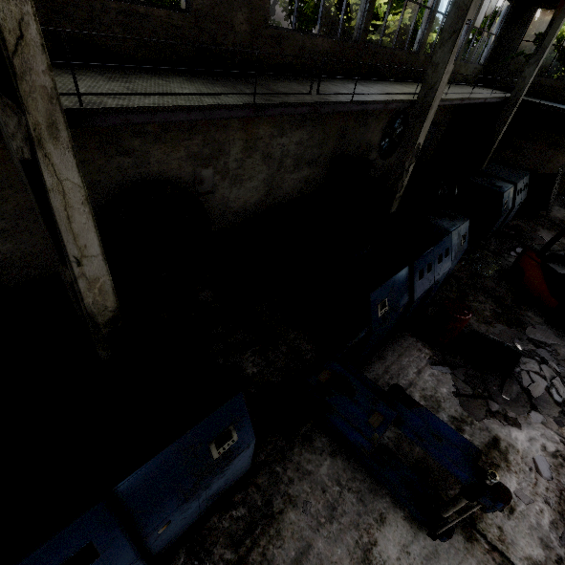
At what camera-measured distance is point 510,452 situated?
526cm

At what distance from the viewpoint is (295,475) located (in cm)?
456

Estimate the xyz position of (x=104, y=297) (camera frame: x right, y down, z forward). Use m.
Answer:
(-2.45, 0.21, 4.28)

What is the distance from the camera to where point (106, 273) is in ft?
13.5

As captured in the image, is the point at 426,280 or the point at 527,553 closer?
the point at 527,553

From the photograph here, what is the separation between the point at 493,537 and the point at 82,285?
6.58 meters

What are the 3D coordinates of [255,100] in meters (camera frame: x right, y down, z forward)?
(-0.43, -2.99, 5.01)

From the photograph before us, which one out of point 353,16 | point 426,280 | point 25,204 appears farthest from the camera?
point 353,16

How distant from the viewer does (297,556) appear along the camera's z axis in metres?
3.88

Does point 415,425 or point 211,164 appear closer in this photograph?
point 415,425

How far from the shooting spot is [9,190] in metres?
5.33

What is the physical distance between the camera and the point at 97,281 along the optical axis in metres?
4.08

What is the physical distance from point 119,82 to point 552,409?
9.69m

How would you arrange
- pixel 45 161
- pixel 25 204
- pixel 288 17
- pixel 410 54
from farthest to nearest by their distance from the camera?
pixel 288 17 → pixel 410 54 → pixel 25 204 → pixel 45 161

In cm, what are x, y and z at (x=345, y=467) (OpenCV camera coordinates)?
(98, 286, 474)

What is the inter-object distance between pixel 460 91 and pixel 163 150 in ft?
41.3

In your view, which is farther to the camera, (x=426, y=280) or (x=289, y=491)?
(x=426, y=280)

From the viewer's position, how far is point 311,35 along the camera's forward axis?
25.7 ft

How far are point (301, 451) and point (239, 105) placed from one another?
17.9 ft

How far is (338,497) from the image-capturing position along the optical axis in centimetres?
442

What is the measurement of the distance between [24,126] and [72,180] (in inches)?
22.9

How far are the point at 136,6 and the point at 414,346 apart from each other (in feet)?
27.3

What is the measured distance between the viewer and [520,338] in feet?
24.6
